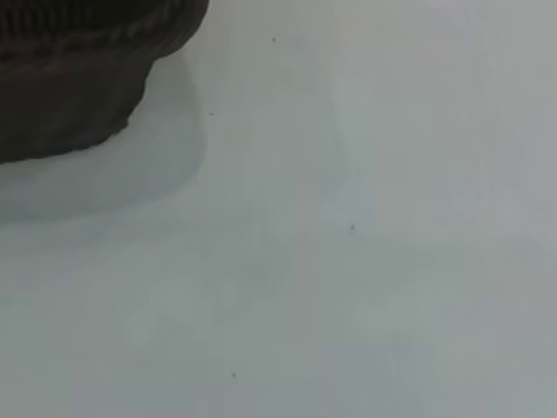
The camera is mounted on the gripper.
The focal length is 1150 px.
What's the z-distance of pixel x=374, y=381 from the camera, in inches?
18.8 in

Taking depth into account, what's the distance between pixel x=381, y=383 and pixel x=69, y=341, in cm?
13.0 cm

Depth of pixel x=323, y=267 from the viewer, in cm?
50.6 cm

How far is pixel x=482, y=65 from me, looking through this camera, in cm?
58.5 cm

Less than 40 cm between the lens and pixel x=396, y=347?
No

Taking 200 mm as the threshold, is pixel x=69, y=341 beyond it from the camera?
Yes

